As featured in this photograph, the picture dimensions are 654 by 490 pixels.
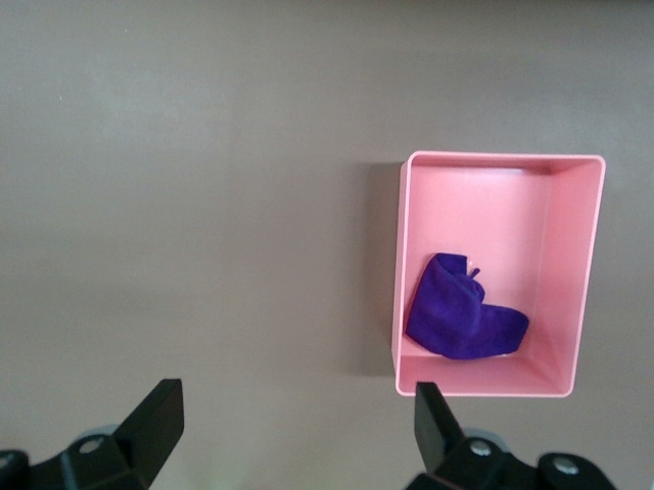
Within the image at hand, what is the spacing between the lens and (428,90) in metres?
0.56

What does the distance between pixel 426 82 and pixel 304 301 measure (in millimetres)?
367

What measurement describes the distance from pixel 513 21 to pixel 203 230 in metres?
0.53

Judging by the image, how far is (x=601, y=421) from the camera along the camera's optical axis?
65.0 centimetres

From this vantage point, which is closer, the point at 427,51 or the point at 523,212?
the point at 427,51

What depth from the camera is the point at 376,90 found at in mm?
555

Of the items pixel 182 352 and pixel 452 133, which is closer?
pixel 452 133

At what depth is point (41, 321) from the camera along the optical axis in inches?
24.30

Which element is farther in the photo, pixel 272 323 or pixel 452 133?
pixel 272 323

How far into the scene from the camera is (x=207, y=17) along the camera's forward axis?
1.761ft

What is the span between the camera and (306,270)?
1.978 feet

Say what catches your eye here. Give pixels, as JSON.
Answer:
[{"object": "pink bin", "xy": [405, 265]}]

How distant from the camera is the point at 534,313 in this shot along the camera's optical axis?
615mm

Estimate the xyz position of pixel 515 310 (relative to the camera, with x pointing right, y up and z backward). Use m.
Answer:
(0.289, -0.100, -0.612)

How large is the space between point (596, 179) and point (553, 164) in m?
0.06

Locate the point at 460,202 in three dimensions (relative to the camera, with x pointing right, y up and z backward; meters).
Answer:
(0.193, 0.065, -0.584)

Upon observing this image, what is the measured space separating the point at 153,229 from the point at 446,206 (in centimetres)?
43.7

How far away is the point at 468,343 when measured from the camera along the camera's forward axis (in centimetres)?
58.9
